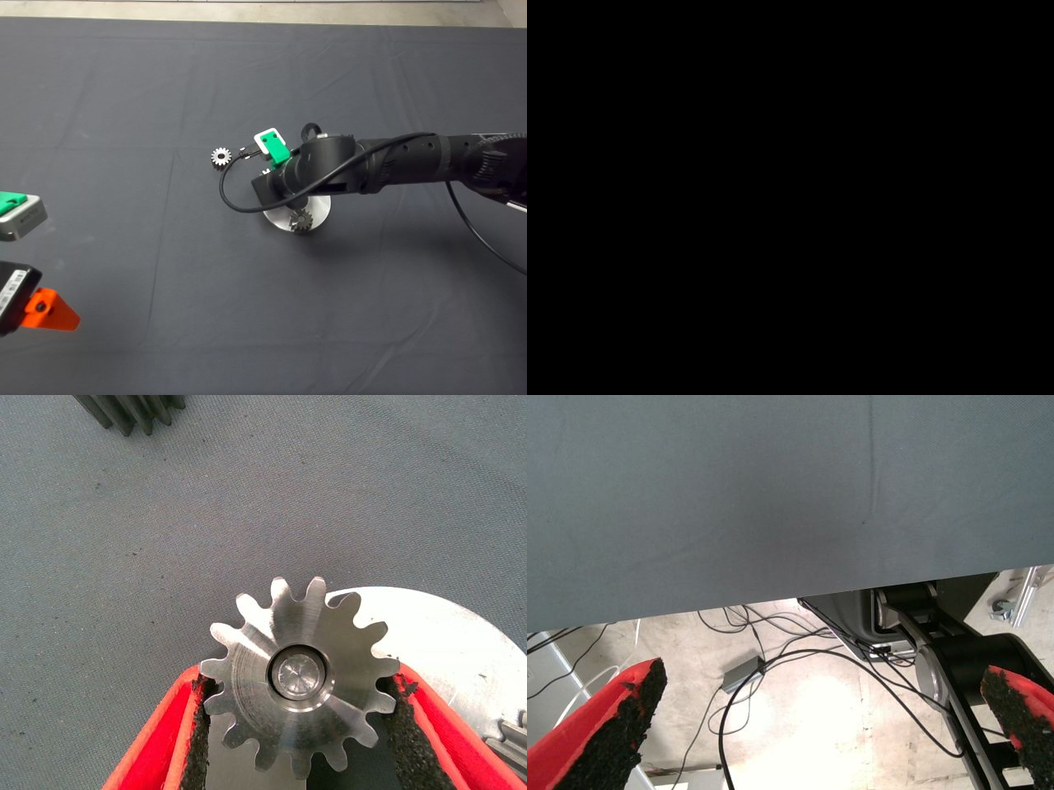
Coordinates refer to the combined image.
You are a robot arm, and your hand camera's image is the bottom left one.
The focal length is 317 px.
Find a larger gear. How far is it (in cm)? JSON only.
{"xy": [299, 679], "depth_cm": 7.7}
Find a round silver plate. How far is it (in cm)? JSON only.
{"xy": [461, 642], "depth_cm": 11.0}
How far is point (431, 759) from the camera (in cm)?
6.5
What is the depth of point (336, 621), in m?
0.08
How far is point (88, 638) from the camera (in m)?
0.12
